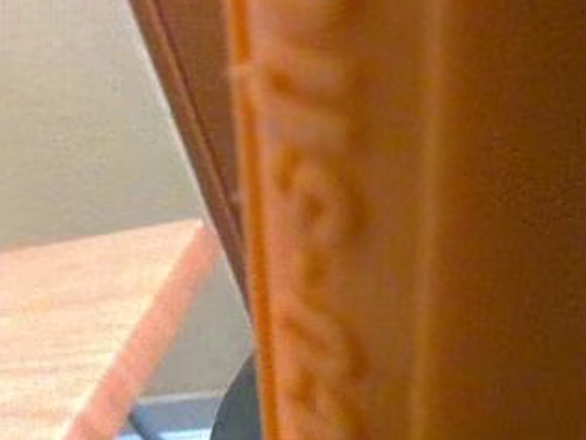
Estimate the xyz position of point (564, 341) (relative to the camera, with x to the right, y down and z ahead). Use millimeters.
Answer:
(20, 9, 53)

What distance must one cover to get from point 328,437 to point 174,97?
0.973 metres

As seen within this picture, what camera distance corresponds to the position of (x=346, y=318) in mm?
60

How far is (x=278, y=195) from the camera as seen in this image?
0.199 feet

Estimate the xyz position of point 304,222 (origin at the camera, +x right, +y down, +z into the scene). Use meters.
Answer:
(0.001, 0.000, 0.059)

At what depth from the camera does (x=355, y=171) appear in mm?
55

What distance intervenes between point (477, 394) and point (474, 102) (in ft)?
0.075

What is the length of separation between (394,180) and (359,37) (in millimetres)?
10

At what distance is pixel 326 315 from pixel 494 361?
0.046ft

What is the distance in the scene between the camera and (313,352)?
64 millimetres

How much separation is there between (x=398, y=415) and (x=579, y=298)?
0.018m

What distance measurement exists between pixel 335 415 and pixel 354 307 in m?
0.011

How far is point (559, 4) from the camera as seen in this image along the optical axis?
0.044 meters

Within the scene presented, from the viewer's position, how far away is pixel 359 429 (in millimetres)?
63

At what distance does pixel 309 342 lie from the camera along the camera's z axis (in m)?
0.064

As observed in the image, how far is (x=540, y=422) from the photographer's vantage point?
0.184 ft

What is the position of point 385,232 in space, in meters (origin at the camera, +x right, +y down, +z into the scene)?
(0.007, 0.001, 0.055)

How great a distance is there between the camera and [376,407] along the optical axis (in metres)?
0.062
